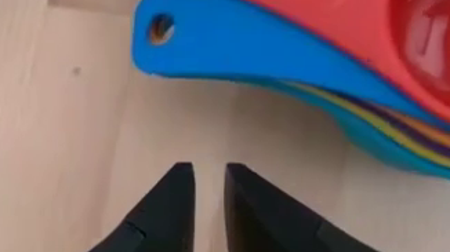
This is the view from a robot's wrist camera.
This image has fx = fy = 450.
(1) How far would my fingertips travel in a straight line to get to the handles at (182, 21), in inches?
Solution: 1.9
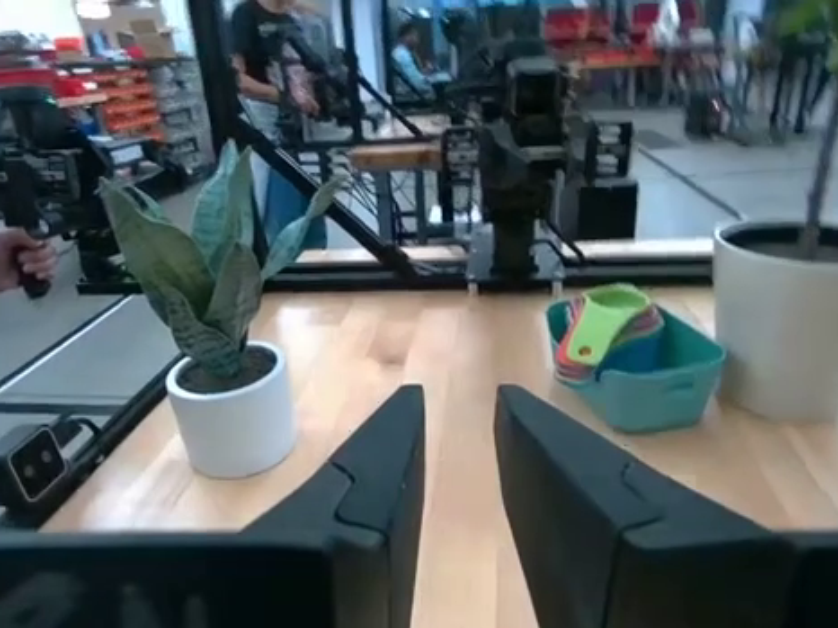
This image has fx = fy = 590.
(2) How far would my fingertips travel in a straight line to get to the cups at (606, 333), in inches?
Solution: 15.2
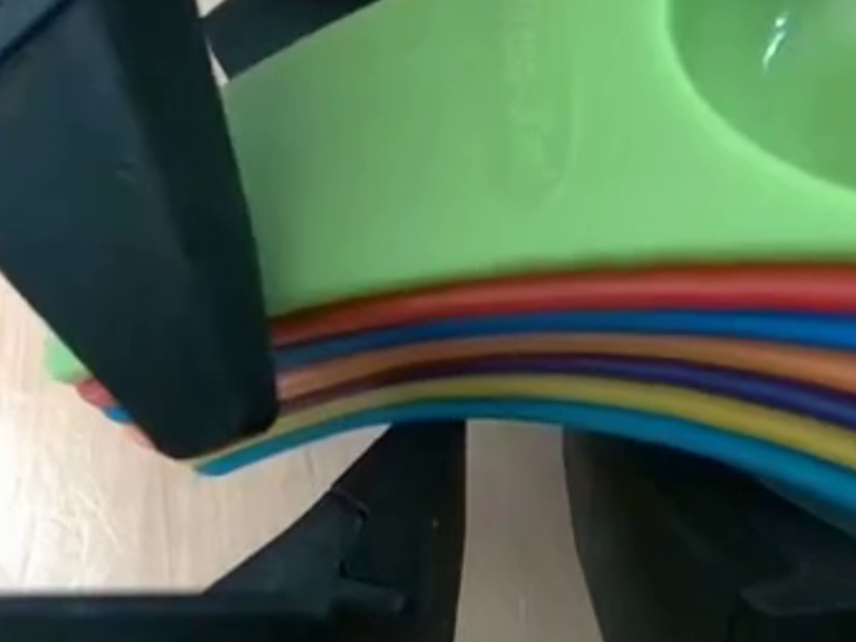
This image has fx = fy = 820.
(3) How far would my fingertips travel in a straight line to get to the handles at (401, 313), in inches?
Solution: 1.8
